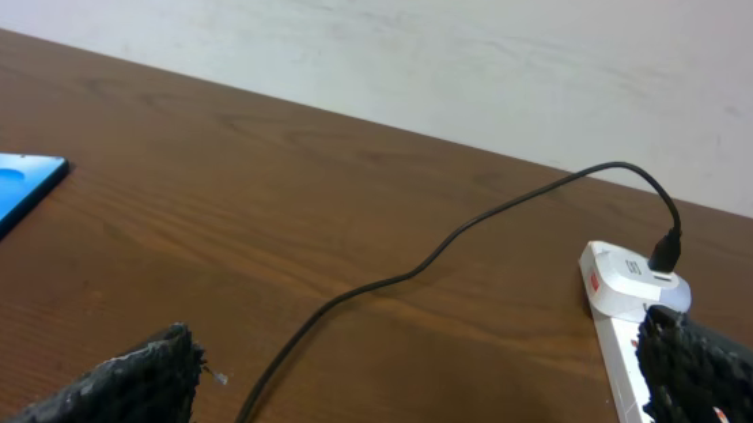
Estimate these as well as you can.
the phone ahead of fingertips along the gripper's pointing direction:
267 millimetres
sideways alignment to the phone:
left 329 millimetres
